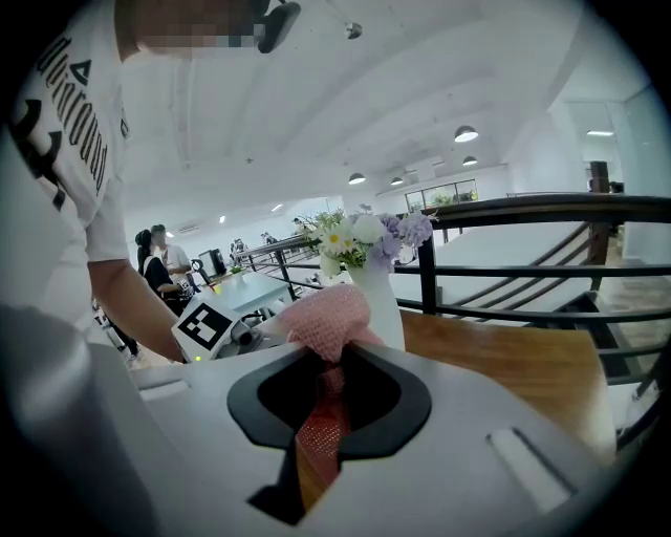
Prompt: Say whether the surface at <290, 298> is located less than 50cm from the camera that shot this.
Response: No.

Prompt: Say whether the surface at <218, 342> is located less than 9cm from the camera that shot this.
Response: No.

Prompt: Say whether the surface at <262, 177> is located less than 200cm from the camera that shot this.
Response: No.

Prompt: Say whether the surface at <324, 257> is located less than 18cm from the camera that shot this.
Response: No.

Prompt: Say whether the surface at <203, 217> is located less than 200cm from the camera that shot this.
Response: No.

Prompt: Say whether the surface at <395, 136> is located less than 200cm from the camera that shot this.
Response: No.

